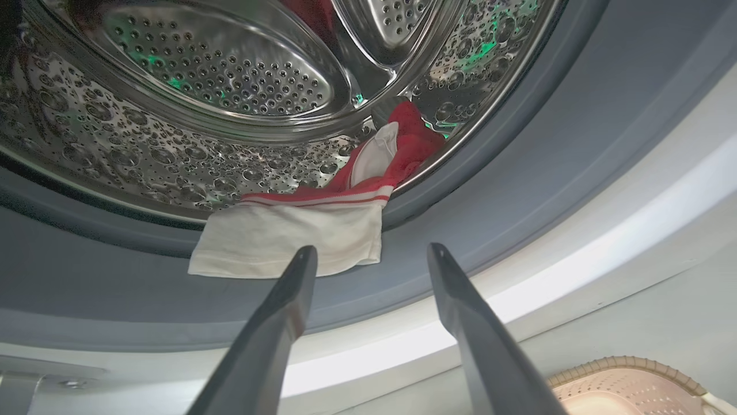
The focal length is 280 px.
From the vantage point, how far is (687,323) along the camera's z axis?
1.182 feet

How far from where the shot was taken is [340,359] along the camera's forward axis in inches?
8.27

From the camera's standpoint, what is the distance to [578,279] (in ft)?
0.563

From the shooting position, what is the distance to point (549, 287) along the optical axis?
0.181m

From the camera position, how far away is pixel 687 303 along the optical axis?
1.221 feet

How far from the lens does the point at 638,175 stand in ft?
0.428

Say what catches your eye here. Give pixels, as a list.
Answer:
- white garment [288, 242]
- steel drum [173, 161]

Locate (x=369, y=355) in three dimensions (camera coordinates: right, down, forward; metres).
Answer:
(0.000, 0.100, 0.210)

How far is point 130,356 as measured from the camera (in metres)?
0.131

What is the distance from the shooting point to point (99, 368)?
0.131m
